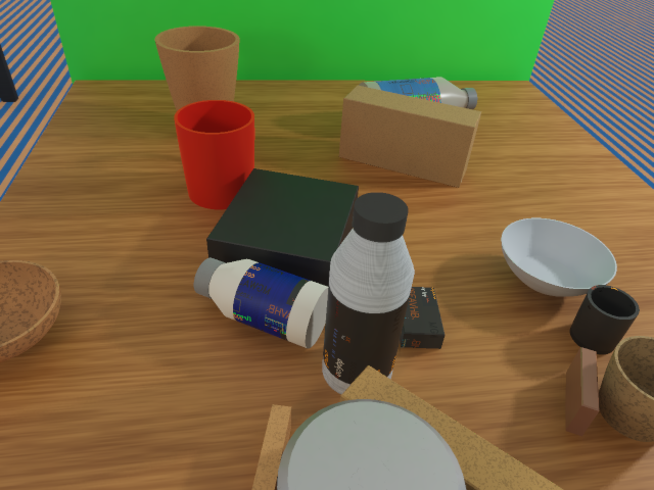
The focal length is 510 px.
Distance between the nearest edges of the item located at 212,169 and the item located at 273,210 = 0.7 cm
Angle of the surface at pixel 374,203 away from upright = 90°
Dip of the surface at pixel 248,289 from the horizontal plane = 37°
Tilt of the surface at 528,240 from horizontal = 49°
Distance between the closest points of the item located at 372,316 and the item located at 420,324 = 1.5 cm
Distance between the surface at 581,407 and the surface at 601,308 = 11.5 cm
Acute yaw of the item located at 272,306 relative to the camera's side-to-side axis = 24°
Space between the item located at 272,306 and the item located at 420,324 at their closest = 5.4 cm
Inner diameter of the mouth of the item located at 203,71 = 8.4 cm
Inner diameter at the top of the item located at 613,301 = 3.2 cm
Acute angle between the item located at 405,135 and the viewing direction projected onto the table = 70°
